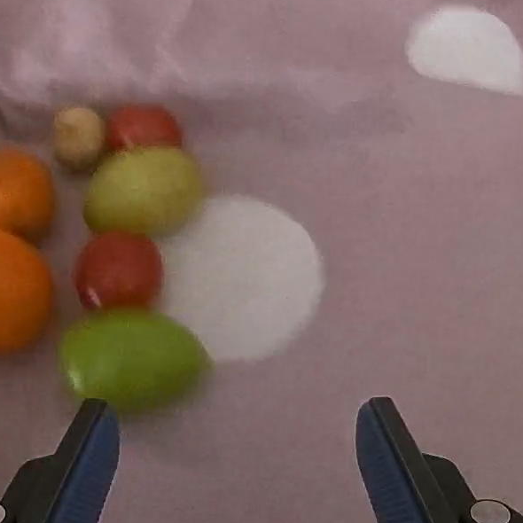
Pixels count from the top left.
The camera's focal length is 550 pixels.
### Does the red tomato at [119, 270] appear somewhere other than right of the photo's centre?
yes

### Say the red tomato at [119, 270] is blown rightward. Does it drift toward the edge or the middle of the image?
the middle

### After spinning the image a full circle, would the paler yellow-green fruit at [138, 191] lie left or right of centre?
left

